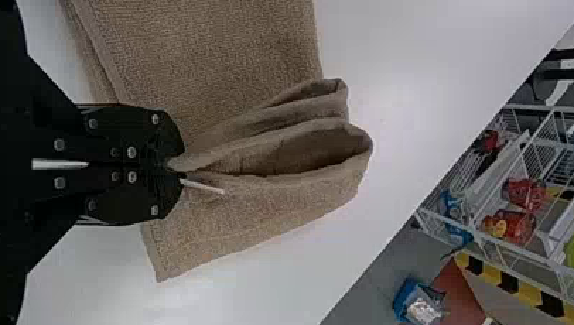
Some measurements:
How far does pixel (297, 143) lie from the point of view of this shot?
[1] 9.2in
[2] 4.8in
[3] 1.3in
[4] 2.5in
1
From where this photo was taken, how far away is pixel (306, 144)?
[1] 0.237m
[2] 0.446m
1
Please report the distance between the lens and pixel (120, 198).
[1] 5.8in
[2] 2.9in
1
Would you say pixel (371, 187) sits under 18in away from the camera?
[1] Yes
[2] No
1
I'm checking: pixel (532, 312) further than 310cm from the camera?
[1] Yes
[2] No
2
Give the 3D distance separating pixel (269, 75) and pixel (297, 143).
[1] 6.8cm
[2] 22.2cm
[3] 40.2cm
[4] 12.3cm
1
